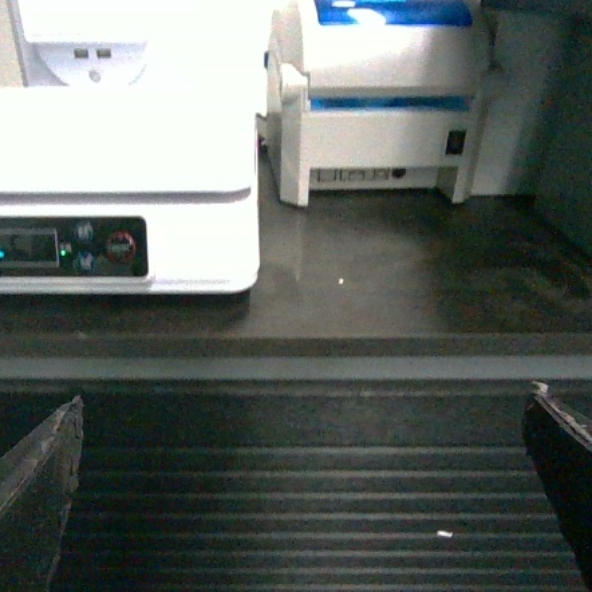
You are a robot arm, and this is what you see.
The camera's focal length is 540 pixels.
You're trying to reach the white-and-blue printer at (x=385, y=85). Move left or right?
Right.
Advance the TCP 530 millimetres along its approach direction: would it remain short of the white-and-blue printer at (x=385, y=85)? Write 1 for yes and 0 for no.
0
